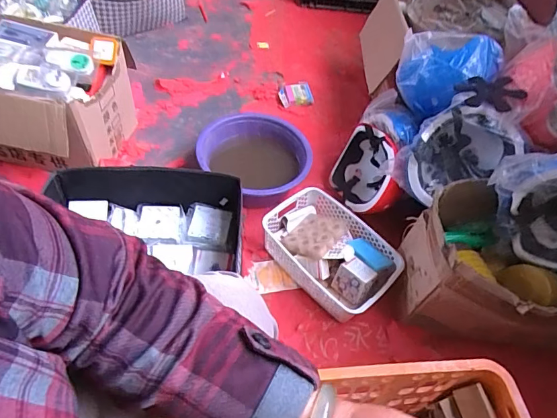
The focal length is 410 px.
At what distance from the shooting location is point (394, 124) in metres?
0.985

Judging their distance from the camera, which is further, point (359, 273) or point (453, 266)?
point (359, 273)

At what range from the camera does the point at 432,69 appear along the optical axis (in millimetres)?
908

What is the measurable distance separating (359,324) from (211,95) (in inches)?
36.34

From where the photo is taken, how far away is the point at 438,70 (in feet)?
2.959

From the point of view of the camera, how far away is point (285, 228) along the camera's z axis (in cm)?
100.8

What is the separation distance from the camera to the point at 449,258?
710 millimetres

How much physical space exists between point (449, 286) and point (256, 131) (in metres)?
0.662

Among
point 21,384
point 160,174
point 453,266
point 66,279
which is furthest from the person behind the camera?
point 160,174

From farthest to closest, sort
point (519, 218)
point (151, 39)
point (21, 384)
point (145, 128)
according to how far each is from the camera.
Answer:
point (151, 39) > point (145, 128) > point (519, 218) > point (21, 384)

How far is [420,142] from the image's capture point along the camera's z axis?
0.893 meters

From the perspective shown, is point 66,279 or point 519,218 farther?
point 519,218

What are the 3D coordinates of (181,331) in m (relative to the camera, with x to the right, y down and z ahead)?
(-0.075, 0.094, 0.318)

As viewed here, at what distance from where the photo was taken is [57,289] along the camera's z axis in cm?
26.9

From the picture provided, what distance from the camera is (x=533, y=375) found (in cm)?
87.8

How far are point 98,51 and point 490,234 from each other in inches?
40.00

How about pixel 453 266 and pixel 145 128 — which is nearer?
pixel 453 266

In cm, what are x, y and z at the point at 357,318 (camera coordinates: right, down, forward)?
(17.0, 23.7, 90.3)

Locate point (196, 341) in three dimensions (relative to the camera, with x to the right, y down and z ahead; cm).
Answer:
(-6.3, 10.1, 31.5)

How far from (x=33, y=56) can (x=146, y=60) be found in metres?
0.593

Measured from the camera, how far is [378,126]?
100.2cm

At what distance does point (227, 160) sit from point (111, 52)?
408mm

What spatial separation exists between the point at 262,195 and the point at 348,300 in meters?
0.315
